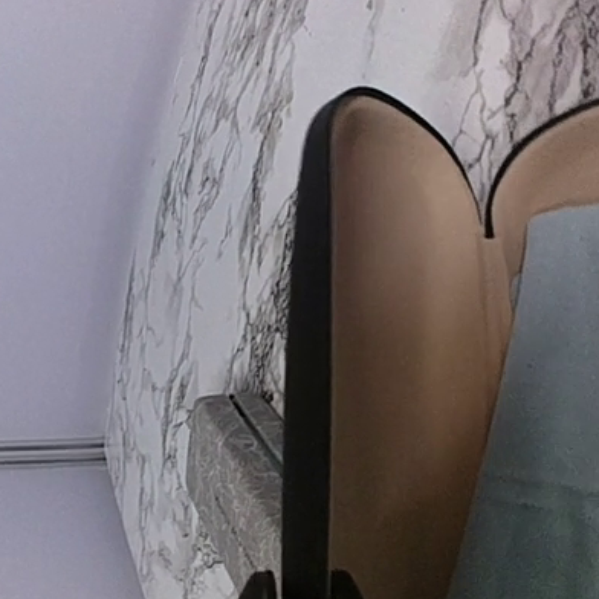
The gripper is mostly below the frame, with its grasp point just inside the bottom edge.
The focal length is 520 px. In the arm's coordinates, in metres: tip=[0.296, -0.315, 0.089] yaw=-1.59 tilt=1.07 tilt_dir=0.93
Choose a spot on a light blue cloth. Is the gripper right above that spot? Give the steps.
Light blue cloth: at (549, 556)
Going straight down, the gripper lands at: (396, 563)
Offset right in the picture ≈ 0.026 m
Offset up in the picture ≈ 0.000 m
Picture right, in the arm's axes = (cos(yaw), sin(yaw)) = (cos(-1.59), sin(-1.59)) = (-0.019, -1.000)
Picture up, in the arm's axes = (-sin(yaw), cos(yaw)) = (1.000, -0.019)
Move = offset right × picture right + offset up × picture up = 0.026 × (-0.019, -1.000) + 0.000 × (1.000, -0.019) = (0.000, -0.026) m
New position = tip + move = (0.296, -0.315) + (0.000, -0.026) = (0.296, -0.341) m
Length of the move = √(0.000² + (-0.026)²) = 0.026 m
Lined up (within 0.02 m)? 0.026 ≥ 0.02, so no
